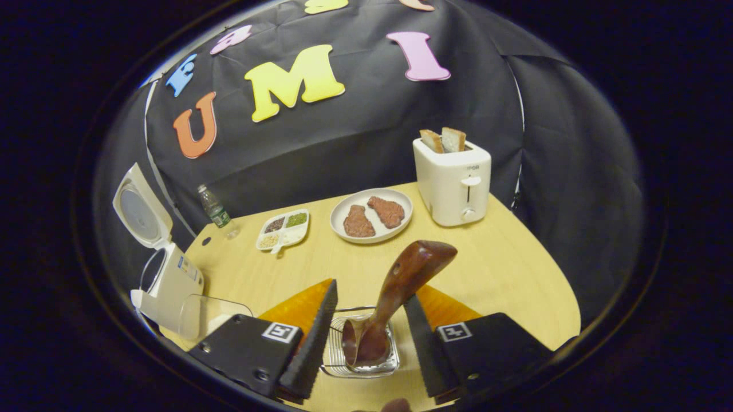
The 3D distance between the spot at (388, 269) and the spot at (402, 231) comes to 11 centimetres.
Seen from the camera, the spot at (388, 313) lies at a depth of 11 centimetres.
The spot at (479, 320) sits 6 centimetres from the camera.
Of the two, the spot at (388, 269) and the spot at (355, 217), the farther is the spot at (355, 217).
